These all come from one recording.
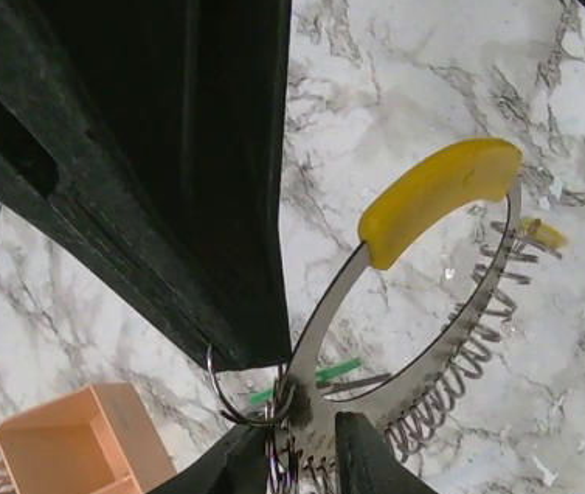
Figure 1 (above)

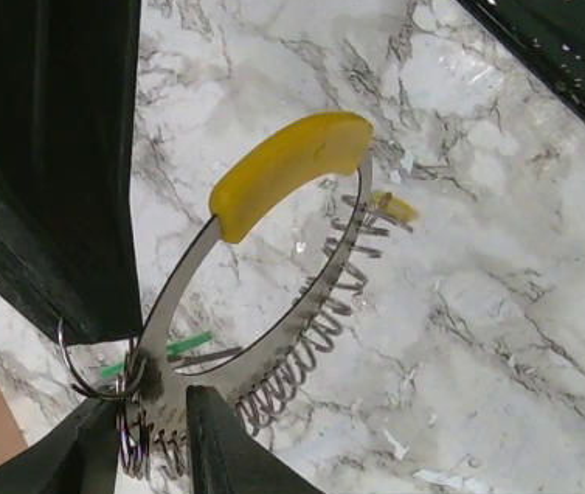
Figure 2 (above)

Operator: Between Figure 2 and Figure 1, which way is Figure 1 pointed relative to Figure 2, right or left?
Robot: left
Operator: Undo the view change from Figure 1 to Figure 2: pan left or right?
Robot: left
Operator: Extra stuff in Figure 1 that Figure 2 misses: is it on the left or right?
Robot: left
